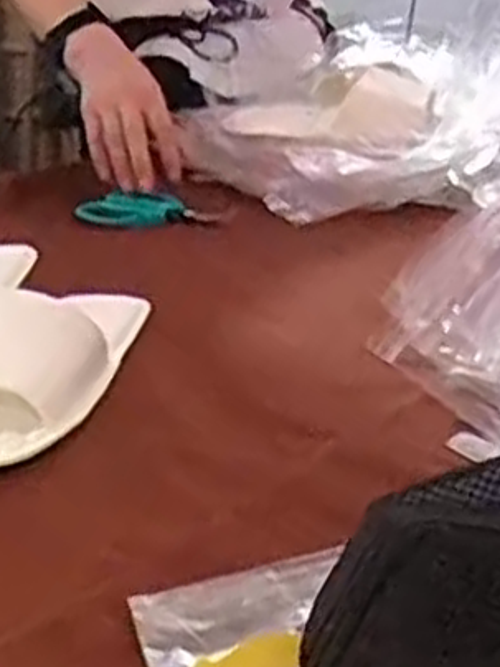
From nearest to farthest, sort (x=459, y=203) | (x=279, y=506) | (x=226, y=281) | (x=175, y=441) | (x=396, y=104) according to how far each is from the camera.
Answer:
(x=279, y=506), (x=175, y=441), (x=226, y=281), (x=459, y=203), (x=396, y=104)

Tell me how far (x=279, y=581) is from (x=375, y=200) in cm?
54.7

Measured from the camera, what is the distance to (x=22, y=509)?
1.871 feet

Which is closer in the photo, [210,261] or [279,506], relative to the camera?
[279,506]

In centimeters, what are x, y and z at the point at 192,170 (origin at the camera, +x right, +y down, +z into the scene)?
(-5.5, -15.7, 108.1)

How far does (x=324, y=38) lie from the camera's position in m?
1.302

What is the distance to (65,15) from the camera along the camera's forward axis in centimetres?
108.5

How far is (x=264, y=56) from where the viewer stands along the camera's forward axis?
3.981ft

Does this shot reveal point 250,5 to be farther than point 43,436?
Yes

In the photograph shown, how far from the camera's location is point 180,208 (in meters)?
0.977

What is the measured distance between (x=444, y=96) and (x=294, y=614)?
31.84 inches

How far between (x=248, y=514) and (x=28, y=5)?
0.711m

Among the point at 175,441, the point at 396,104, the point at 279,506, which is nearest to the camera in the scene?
the point at 279,506

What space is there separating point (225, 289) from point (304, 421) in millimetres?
252

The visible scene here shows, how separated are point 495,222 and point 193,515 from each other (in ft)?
0.714

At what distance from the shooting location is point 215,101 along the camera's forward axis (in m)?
1.202

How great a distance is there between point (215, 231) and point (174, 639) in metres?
0.524

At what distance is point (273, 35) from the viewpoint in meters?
1.210

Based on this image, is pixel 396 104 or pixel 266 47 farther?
pixel 266 47

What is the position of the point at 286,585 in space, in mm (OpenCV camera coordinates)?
(16, 105, 482)

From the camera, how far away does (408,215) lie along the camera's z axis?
0.957 metres

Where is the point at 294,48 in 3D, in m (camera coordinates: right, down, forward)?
(0.049, -0.319, 1.237)

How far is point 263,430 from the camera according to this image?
62.0 centimetres
